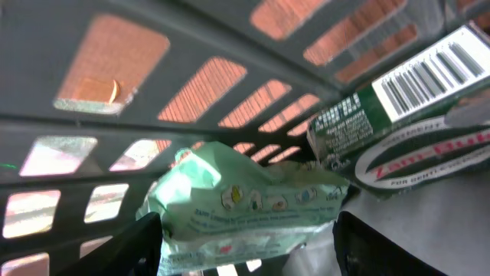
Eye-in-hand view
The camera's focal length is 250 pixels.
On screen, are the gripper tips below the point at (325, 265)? no
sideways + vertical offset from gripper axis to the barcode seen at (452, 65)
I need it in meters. 0.064 m to the right, then 0.059 m up
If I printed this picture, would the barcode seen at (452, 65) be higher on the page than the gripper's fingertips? yes
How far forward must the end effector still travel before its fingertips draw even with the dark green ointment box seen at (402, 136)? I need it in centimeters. 0.9 cm
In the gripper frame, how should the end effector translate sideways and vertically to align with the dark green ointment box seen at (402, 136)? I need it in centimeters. 5.7 cm to the right, then 3.4 cm up
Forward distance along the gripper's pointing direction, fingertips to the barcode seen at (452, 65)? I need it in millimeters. 7 mm
